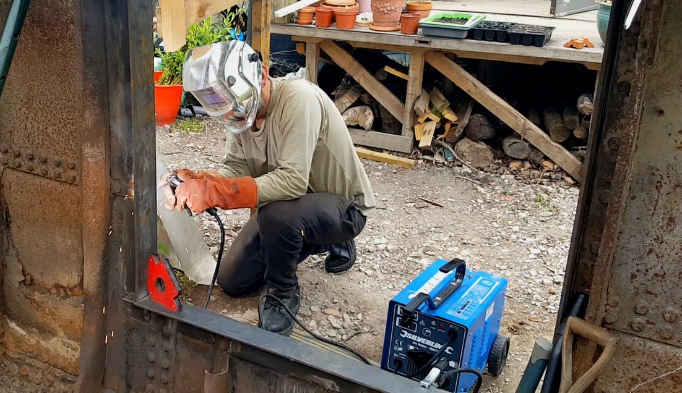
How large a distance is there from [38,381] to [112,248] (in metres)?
0.72

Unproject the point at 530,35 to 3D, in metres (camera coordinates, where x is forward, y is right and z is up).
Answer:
(5.20, 1.45, 1.24)

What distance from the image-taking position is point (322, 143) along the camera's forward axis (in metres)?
3.26

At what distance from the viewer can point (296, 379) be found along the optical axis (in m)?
2.30

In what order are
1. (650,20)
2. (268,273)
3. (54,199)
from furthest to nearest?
(268,273) → (54,199) → (650,20)

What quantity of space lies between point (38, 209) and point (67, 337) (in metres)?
0.52

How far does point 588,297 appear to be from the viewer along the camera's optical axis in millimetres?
1944

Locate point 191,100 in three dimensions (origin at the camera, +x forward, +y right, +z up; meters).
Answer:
(6.90, -1.53, 0.98)

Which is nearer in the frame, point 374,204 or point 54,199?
point 54,199

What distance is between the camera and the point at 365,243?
14.6ft

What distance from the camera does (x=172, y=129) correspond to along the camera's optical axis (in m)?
6.40

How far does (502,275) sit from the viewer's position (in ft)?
13.4

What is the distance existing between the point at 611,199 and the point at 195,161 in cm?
442

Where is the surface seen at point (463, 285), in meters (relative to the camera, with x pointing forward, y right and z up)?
(2.98, 0.54, -0.39)

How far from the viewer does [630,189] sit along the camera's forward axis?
5.69 ft

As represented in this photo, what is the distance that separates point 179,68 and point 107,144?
410cm

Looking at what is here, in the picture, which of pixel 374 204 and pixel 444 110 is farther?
pixel 444 110

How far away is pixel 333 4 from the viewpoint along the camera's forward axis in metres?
5.94

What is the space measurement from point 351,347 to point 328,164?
91 cm

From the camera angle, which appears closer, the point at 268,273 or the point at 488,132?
the point at 268,273

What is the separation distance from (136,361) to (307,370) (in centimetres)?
77

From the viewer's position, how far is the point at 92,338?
2.60m

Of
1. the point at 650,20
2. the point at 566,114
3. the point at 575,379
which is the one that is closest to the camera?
the point at 650,20
